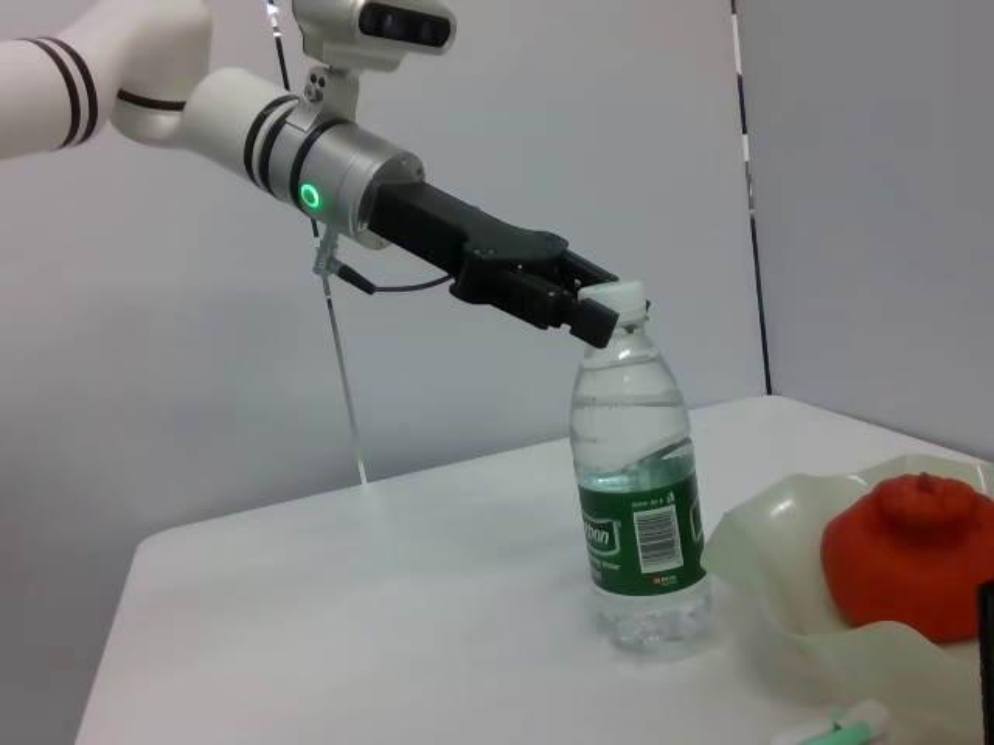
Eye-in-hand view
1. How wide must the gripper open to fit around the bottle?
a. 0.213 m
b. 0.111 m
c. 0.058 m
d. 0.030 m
c.
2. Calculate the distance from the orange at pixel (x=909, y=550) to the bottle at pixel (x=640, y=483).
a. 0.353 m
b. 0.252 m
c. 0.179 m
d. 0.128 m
d.
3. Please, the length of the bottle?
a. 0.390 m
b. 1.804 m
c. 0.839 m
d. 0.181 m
d.
